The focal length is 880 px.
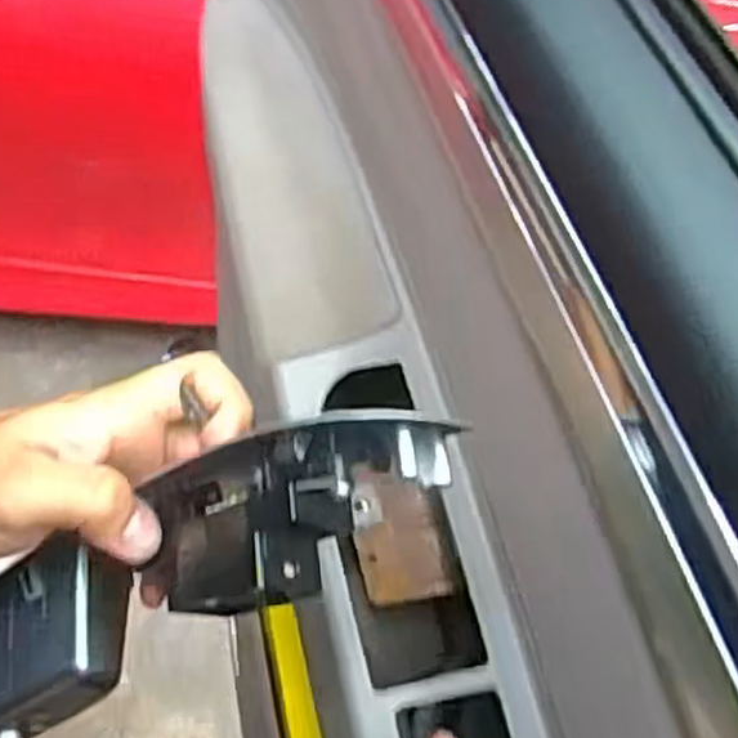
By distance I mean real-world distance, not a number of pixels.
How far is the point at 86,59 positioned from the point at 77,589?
107.6 centimetres

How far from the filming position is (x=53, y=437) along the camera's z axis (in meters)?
0.328

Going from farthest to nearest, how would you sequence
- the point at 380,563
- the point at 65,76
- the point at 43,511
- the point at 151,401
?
the point at 65,76
the point at 380,563
the point at 151,401
the point at 43,511

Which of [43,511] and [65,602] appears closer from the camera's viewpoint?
[43,511]

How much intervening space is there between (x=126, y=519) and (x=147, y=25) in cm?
105.1

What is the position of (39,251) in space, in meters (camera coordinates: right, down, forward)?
(-0.554, -0.194, 1.416)

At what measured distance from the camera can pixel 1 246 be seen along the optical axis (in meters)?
1.400

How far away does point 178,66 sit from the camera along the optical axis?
124.0cm

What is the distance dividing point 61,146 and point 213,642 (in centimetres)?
78.7

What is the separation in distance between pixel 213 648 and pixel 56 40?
3.012 feet

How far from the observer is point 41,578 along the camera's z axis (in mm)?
364

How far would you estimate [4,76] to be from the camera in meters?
1.241

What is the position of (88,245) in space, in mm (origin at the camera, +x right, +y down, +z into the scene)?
(-471, -205, 1425)

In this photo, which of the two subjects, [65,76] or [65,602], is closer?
[65,602]

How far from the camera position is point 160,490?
1.072 ft

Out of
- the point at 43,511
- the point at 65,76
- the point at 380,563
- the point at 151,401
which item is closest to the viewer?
the point at 43,511

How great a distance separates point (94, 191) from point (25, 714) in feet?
3.720

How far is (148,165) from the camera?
1.359 meters

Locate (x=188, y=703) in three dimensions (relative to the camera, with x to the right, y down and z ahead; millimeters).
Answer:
(-264, 477, 1323)

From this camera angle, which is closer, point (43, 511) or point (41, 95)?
point (43, 511)

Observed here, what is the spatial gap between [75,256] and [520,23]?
124.6 cm

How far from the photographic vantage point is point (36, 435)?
1.067 ft

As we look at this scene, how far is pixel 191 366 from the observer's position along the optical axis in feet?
1.141
